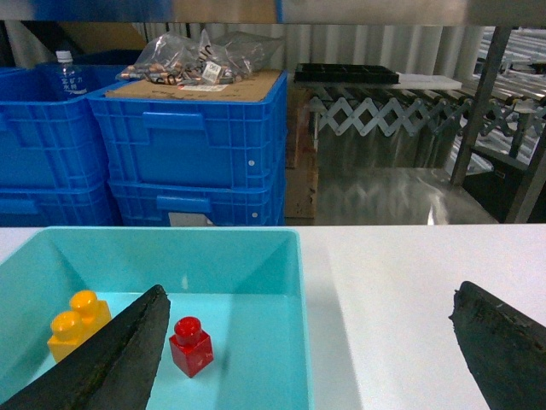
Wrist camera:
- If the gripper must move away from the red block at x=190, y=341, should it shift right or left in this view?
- right
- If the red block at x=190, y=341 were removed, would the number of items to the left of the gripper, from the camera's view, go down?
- yes
